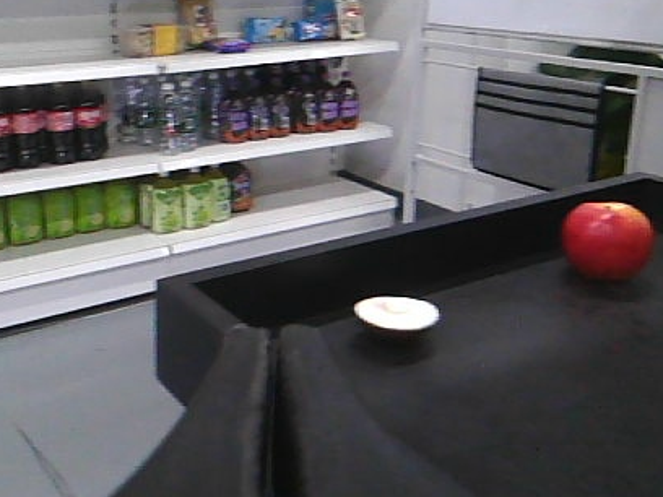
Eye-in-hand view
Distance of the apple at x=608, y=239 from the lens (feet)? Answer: around 3.0 feet
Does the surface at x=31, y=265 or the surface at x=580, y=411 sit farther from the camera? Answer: the surface at x=31, y=265
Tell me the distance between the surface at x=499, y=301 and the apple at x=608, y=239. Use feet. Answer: around 0.4 feet
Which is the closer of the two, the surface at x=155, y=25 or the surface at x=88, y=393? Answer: the surface at x=88, y=393
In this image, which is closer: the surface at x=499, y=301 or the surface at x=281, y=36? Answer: the surface at x=499, y=301
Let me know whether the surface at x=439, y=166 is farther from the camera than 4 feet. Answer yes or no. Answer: yes
